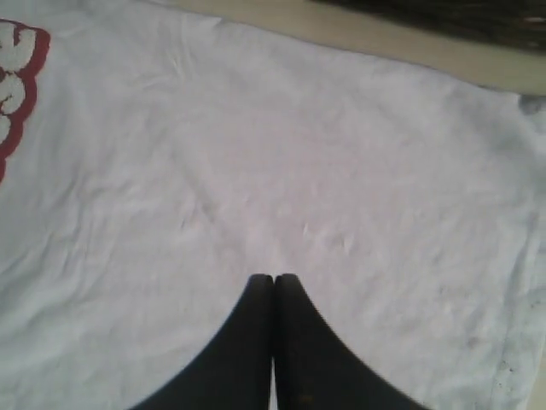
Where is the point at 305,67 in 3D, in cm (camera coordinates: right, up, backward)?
(2.6, 9.0, -31.2)

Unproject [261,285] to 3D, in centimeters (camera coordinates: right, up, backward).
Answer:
(-0.2, -2.5, -10.7)

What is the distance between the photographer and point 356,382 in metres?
0.068

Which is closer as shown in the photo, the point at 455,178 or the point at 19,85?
the point at 455,178

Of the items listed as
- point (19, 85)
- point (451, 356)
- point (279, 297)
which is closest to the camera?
point (279, 297)

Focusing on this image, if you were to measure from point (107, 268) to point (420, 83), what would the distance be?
0.258 meters

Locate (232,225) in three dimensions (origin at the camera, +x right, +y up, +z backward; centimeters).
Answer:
(-2.8, -2.7, -30.0)

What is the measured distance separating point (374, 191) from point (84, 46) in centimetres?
25.9

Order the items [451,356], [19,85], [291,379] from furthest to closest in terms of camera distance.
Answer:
1. [19,85]
2. [451,356]
3. [291,379]

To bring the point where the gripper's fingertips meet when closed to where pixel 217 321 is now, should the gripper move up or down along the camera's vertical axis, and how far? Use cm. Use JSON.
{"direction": "down", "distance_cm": 5.8}

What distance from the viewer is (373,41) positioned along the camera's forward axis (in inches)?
12.05

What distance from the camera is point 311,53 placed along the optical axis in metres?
0.313

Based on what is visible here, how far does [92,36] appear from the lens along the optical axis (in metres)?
0.347

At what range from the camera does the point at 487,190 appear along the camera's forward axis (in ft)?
0.900

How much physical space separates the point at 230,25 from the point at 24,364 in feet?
0.966

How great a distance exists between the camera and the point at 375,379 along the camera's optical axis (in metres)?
0.069

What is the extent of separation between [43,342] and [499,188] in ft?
1.087

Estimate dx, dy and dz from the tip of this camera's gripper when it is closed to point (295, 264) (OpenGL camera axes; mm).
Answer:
(15, -18, -169)

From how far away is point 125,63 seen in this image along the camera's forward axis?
1.095ft

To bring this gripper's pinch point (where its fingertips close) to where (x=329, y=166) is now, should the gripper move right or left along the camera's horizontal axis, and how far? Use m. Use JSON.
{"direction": "right", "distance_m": 0.040}

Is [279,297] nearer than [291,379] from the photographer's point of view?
No

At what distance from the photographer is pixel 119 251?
308 mm

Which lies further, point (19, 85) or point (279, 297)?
point (19, 85)

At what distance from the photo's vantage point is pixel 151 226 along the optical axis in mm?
309

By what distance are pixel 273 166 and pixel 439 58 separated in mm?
138

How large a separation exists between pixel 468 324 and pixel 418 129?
0.129 m

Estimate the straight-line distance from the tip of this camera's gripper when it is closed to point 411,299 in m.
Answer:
0.180
